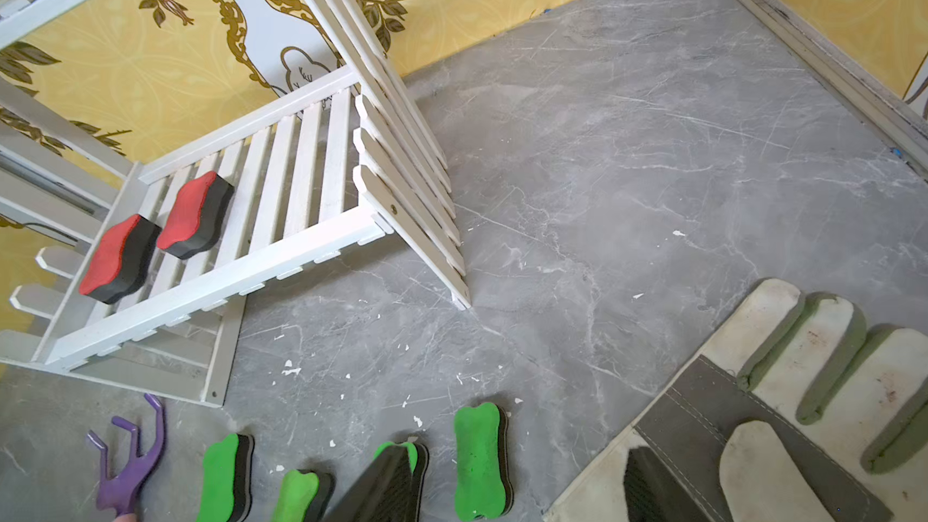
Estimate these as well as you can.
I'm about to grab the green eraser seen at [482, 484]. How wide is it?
It's about 3.6 cm across.
